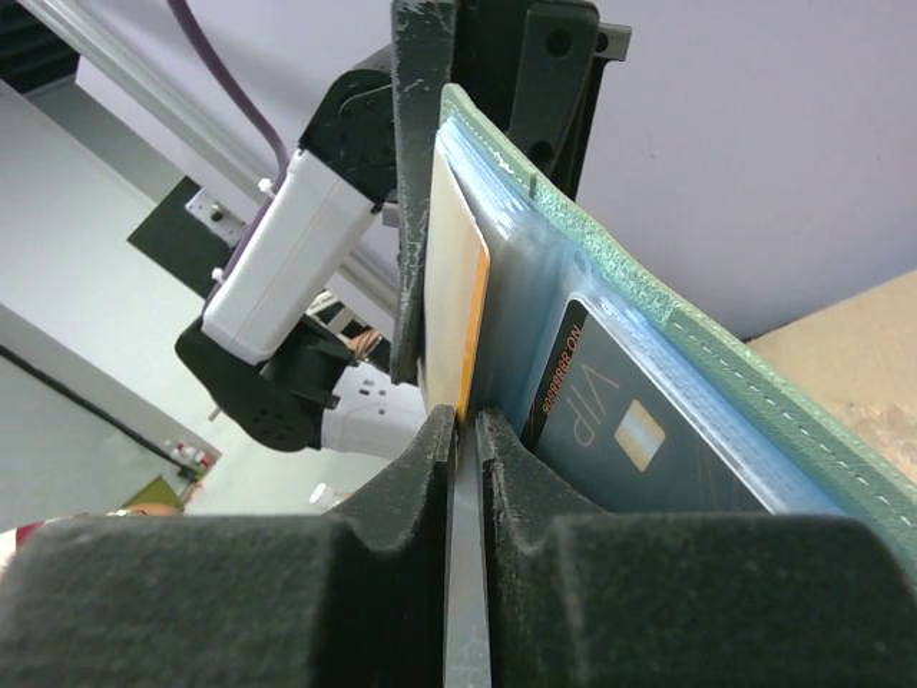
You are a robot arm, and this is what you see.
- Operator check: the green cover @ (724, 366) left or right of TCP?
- The green cover @ (724, 366)? right.
